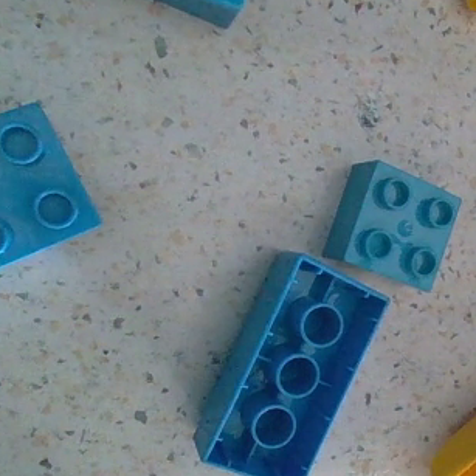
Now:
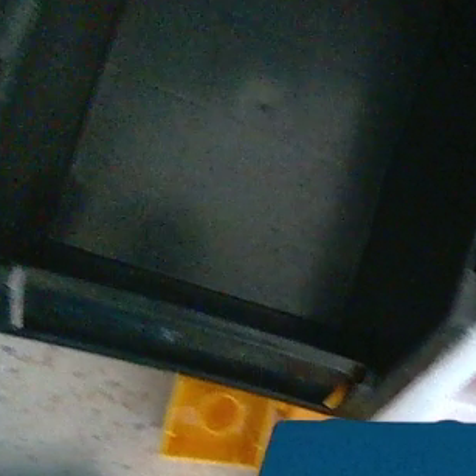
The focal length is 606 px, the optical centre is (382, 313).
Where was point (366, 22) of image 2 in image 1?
out of view
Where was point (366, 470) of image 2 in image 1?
on the gripper
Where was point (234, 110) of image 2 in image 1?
out of view
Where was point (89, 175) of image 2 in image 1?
out of view
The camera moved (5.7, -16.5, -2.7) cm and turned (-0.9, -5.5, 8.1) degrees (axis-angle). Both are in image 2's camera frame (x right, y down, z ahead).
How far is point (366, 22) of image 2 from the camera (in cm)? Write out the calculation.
Match in image 1: out of view, so can't triangulate
Depth ≈ 21.0 cm
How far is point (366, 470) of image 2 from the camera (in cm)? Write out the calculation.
Match in image 1: it moves with the camera, so can't triangulate
Depth ≈ 7.0 cm
